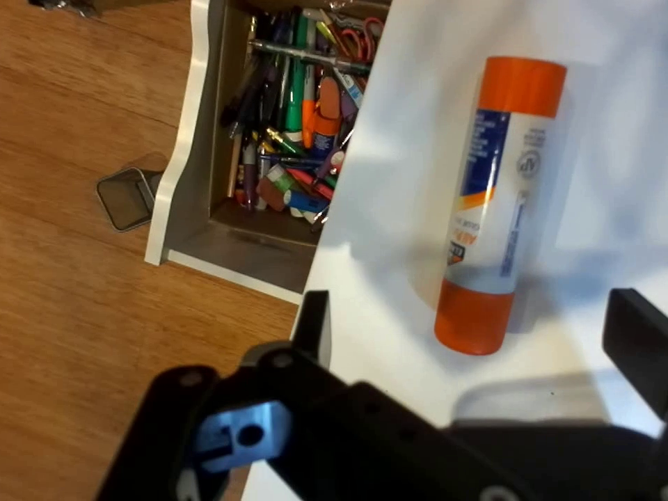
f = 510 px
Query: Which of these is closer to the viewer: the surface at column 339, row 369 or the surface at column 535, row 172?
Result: The surface at column 535, row 172
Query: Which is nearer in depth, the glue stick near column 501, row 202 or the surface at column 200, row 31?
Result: The glue stick near column 501, row 202
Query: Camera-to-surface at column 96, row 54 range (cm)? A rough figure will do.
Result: 102 cm
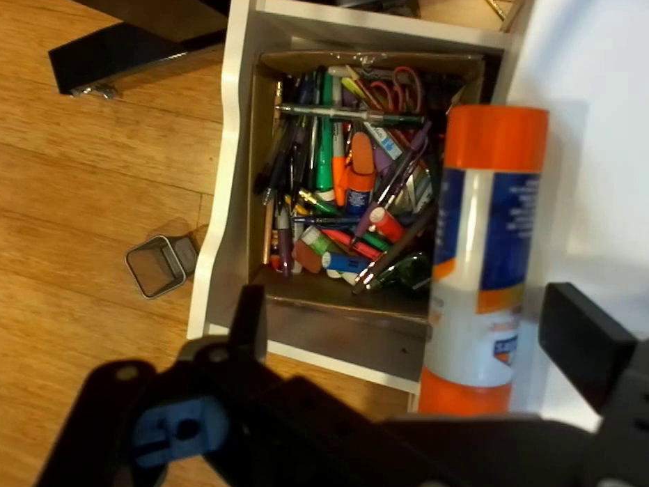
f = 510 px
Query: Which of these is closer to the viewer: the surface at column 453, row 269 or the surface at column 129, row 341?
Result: The surface at column 453, row 269
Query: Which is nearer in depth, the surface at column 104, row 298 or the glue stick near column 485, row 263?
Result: The glue stick near column 485, row 263
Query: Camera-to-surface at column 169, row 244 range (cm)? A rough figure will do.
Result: 95 cm
